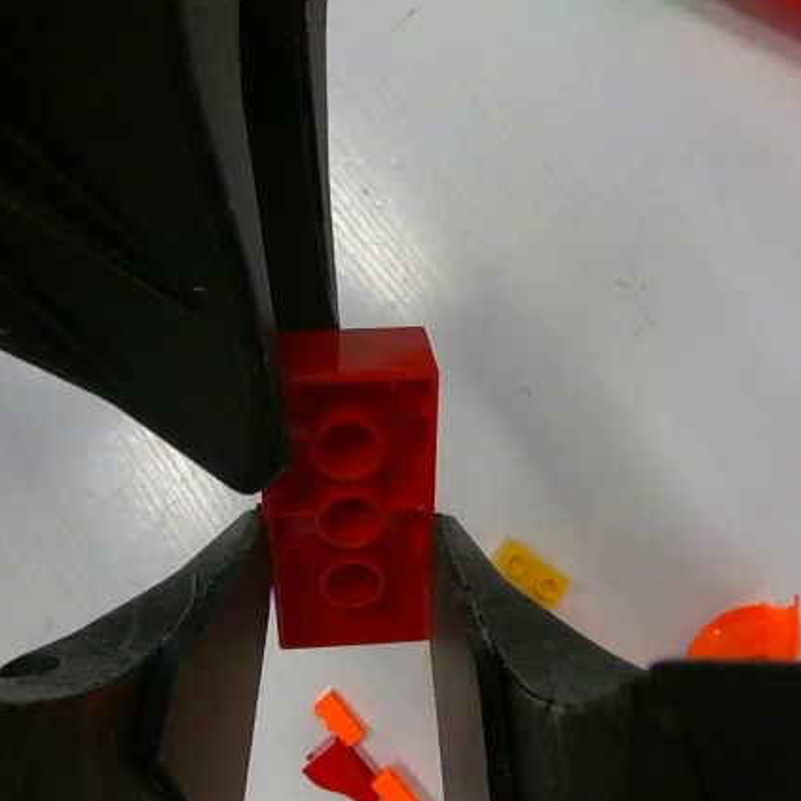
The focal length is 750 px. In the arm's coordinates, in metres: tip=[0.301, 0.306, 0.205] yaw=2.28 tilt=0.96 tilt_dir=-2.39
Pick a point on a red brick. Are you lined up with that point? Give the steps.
Red brick: at (353, 490)
Going straight down, the gripper lands at: (349, 531)
Offset right in the picture ≈ 0.003 m
Offset up in the picture ≈ 0.008 m
Picture right, in the arm's axes = (cos(yaw), sin(yaw)) = (cos(2.28), sin(2.28)) = (-0.651, 0.759)
Picture up, in the arm's axes = (-sin(yaw), cos(yaw)) = (-0.759, -0.651)
Move = offset right × picture right + offset up × picture up = 0.003 × (-0.651, 0.759) + 0.008 × (-0.759, -0.651) = (-0.008, -0.003) m
New position = tip + move = (0.301, 0.306) + (-0.008, -0.003) = (0.293, 0.303) m
Length of the move = √((-0.008)² + (-0.003)²) = 0.009 m
Lined up (within 0.02 m)? 0.009 < 0.02, so yes
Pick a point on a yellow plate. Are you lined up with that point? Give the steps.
Yellow plate: at (532, 572)
Going straight down, the gripper lands at: (349, 531)
Offset right in the picture ≈ 0.059 m
Offset up in the picture ≈ -0.026 m
Picture right, in the arm's axes = (cos(yaw), sin(yaw)) = (cos(2.28), sin(2.28)) = (-0.651, 0.759)
Picture up, in the arm's axes = (-sin(yaw), cos(yaw)) = (-0.759, -0.651)
Move = offset right × picture right + offset up × picture up = 0.059 × (-0.651, 0.759) + (-0.026) × (-0.759, -0.651) = (-0.019, 0.062) m
New position = tip + move = (0.301, 0.306) + (-0.019, 0.062) = (0.282, 0.368) m
Length of the move = √((-0.019)² + 0.062²) = 0.065 m
Lined up (within 0.02 m)? 0.065 ≥ 0.02, so no
